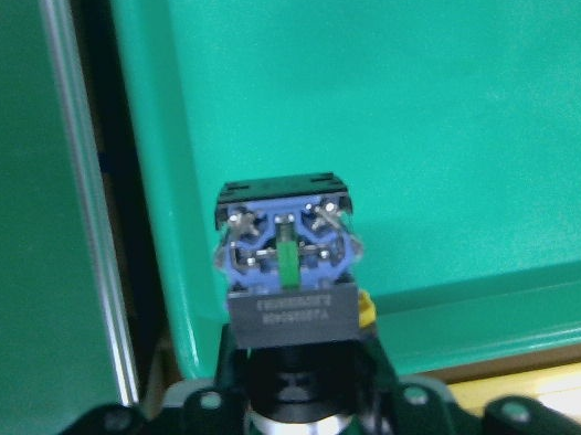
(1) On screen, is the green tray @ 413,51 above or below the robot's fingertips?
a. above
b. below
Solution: a
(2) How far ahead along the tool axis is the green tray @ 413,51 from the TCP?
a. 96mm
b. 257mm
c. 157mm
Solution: a
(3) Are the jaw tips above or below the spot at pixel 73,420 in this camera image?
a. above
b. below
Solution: a
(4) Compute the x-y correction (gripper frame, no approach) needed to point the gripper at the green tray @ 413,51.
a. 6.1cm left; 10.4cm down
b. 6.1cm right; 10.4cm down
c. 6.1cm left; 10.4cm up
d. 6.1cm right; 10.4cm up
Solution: d
